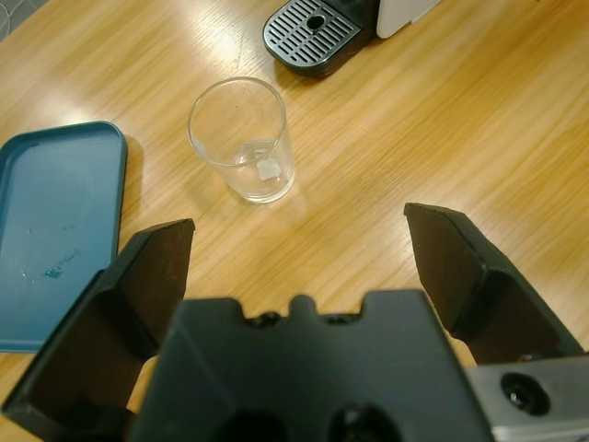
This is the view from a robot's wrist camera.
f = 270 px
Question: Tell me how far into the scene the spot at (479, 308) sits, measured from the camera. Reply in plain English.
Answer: The camera is separated from the spot at (479, 308) by 7.9 cm.

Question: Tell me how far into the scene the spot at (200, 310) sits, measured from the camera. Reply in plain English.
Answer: The camera is separated from the spot at (200, 310) by 5.6 cm.

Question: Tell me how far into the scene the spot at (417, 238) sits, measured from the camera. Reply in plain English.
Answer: The camera is separated from the spot at (417, 238) by 11.1 cm.

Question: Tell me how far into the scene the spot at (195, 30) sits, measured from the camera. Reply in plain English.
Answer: The camera is separated from the spot at (195, 30) by 32.2 cm.

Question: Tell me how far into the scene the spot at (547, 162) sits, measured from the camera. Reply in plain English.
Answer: The camera is separated from the spot at (547, 162) by 24.3 cm.

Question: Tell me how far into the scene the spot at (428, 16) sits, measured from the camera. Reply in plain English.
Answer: The camera is separated from the spot at (428, 16) by 28.8 cm.

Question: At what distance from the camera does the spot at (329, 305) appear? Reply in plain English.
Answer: Relative to the camera, the spot at (329, 305) sits at a depth of 24.2 cm.

